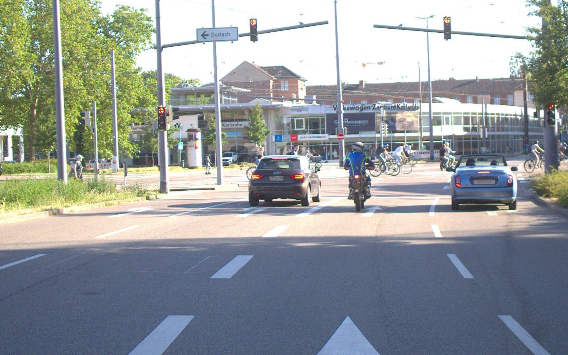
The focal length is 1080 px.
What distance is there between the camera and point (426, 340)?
887 cm

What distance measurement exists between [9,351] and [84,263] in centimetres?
651

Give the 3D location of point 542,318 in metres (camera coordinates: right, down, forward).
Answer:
(2.40, 1.30, 10.01)

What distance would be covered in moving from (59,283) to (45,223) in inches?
410

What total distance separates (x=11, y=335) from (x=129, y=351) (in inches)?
52.8

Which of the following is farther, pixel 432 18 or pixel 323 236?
pixel 432 18

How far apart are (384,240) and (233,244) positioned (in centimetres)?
271

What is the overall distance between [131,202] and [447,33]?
13.7 metres

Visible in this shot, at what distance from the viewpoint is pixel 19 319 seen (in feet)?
32.9

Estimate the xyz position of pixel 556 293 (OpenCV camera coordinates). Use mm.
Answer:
(2981, 1261, 11754)

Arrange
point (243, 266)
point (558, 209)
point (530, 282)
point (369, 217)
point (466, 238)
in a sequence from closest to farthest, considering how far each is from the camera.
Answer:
point (530, 282)
point (243, 266)
point (466, 238)
point (369, 217)
point (558, 209)

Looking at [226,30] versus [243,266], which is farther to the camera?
[226,30]

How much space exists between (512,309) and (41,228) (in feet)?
42.2

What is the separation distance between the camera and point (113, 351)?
8.43 meters

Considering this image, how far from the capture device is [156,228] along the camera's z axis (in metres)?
21.3

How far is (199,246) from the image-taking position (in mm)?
17675

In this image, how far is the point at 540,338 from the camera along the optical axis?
8999 mm

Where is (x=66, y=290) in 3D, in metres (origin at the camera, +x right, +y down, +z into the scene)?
(-2.44, 1.27, 12.09)

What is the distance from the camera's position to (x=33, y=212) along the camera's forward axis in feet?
81.9

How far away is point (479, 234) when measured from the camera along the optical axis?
64.1 ft

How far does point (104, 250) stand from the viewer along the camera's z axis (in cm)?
1692

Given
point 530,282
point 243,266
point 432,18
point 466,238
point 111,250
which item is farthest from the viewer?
point 432,18

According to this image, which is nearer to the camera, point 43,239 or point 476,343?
point 476,343
